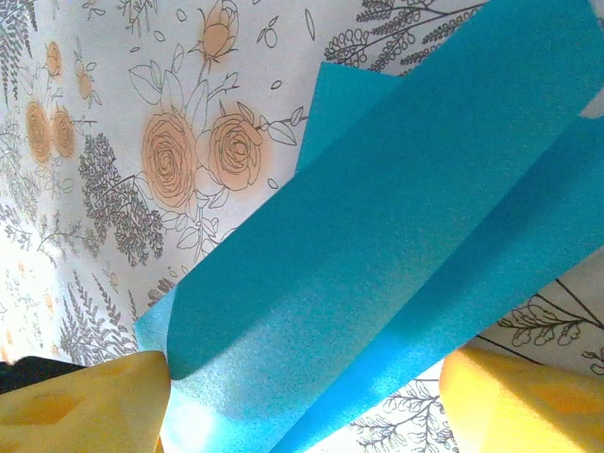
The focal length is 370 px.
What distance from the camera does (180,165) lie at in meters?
0.147

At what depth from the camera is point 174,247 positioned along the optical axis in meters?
0.160

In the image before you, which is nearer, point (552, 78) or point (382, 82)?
point (552, 78)

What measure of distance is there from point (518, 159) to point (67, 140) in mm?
229

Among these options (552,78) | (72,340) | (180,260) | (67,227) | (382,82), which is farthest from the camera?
(72,340)

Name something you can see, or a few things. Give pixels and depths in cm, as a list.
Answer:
- layered paper (396,217): 7.5 cm

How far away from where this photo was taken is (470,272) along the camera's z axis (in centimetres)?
7.6

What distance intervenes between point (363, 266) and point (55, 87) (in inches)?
8.70

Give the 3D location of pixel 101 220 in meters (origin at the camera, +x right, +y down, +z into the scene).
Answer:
(-0.112, -0.003, 0.201)

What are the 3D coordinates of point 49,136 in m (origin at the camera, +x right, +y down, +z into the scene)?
(-0.158, -0.056, 0.226)

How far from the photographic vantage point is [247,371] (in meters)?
0.090

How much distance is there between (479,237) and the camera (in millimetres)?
74

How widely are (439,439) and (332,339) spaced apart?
0.046 meters

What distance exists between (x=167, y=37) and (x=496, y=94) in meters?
0.122

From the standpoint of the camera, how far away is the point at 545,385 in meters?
0.070

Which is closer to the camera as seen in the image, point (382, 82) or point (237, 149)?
point (382, 82)

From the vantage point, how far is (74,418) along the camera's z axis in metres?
0.061

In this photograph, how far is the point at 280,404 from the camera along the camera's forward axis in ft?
0.300
